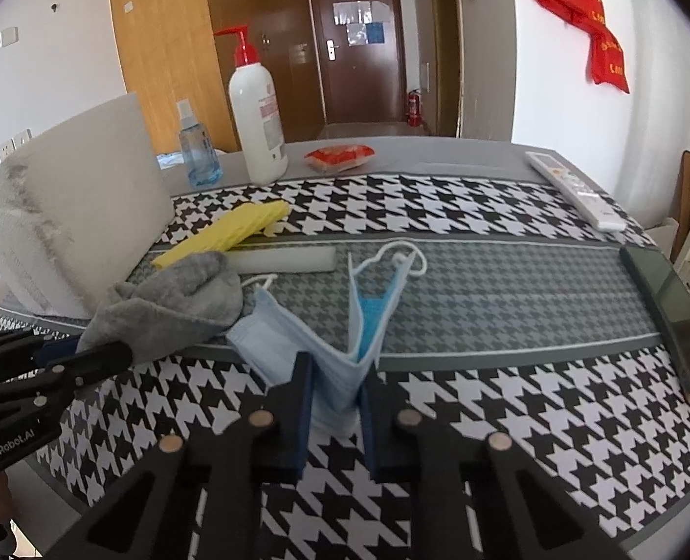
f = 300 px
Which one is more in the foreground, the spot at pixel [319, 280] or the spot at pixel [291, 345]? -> spot at pixel [291, 345]
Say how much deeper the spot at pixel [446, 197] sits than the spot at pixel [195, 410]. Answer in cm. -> 14.0
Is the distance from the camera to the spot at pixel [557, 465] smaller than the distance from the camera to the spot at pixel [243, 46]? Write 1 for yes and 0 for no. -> 1
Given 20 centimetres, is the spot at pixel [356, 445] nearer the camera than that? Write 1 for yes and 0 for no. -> 1
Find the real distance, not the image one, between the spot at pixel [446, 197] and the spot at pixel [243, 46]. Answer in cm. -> 27.2
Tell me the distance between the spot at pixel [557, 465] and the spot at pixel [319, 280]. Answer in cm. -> 18.1
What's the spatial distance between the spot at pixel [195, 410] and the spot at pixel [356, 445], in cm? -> 8.6
